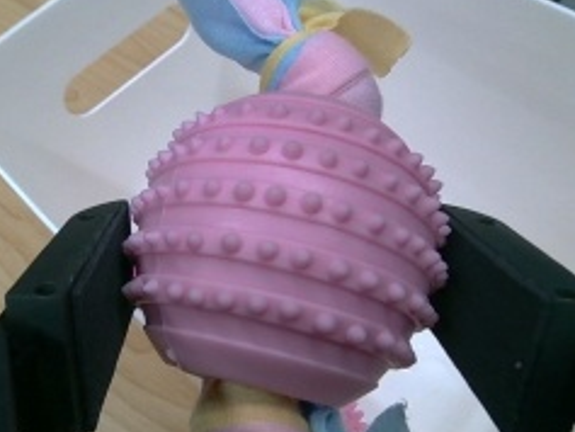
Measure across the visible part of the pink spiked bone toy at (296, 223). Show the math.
True size ≈ 5.3 cm
Opposite edges: (137, 221), (448, 226)
Apparent size = √((448 - 137)² + (226 - 221)²) = 311 px
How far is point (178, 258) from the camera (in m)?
0.080
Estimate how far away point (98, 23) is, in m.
0.238
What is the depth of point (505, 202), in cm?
26.6
